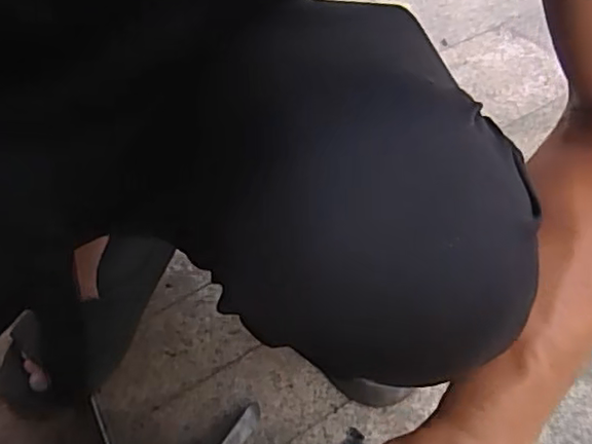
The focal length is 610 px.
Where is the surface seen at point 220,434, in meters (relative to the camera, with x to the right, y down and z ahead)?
(-0.072, 0.201, 0.588)

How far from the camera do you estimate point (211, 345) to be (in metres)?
0.641

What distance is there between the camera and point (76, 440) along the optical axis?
23.12 inches

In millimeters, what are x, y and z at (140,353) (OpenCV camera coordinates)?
(-164, 137, 645)

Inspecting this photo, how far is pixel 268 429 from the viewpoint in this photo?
0.587m

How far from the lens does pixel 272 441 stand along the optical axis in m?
0.578

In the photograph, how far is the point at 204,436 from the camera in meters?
0.588

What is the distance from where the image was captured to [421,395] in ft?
1.968

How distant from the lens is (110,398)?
612mm

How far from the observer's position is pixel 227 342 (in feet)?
2.106

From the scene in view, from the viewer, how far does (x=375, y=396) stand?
0.581 metres

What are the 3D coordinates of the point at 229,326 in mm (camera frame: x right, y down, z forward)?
(-71, 110, 651)
